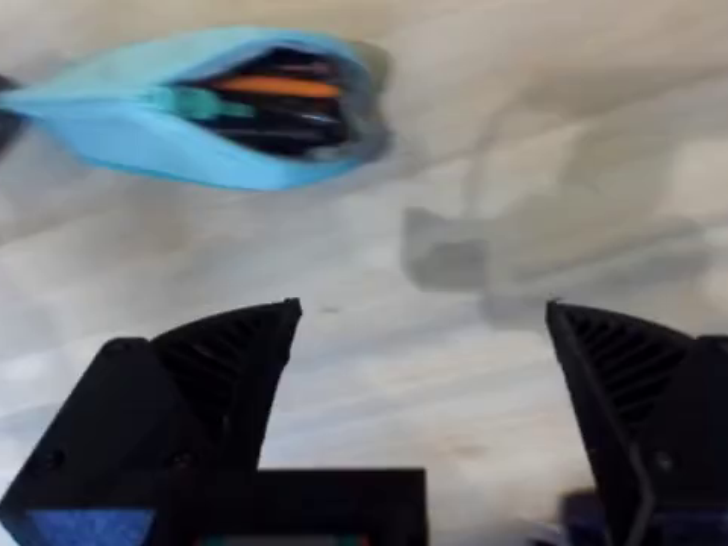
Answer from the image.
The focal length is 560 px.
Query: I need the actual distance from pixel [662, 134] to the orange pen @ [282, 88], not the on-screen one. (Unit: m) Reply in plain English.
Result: Roughly 0.237 metres in a straight line.
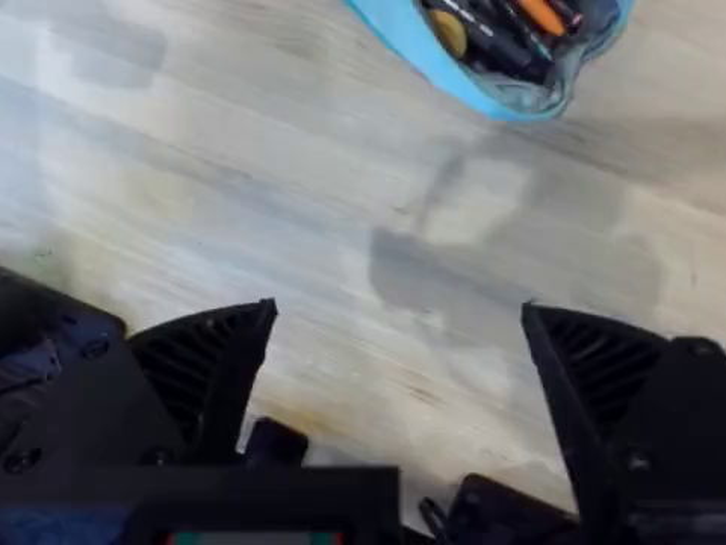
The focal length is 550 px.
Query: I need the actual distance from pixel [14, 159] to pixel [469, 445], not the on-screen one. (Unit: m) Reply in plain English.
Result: Roughly 0.424 metres in a straight line.
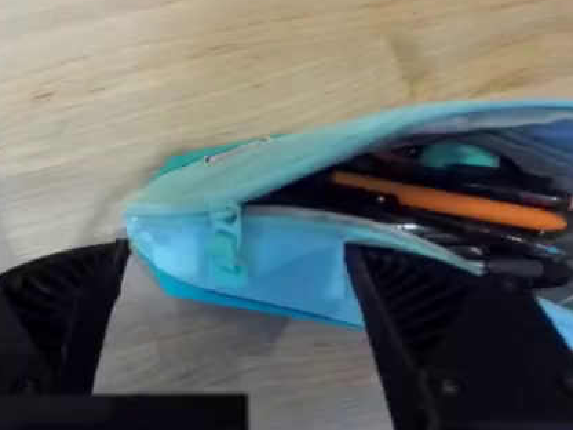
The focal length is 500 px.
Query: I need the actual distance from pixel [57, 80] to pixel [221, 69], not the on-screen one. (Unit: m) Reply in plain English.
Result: Roughly 0.093 metres in a straight line.
